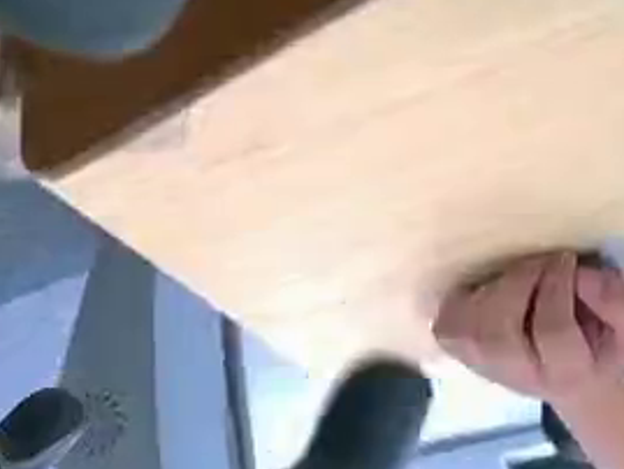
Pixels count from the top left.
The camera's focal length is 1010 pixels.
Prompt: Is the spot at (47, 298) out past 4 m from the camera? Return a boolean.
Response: False

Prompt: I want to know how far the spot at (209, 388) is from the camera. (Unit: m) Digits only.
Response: 1.53

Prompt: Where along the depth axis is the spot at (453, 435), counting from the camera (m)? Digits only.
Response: 3.41

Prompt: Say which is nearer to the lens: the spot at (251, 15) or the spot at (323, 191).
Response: spot at (251, 15)

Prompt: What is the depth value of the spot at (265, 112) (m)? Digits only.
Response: 0.42

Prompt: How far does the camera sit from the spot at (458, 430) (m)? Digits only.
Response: 3.34

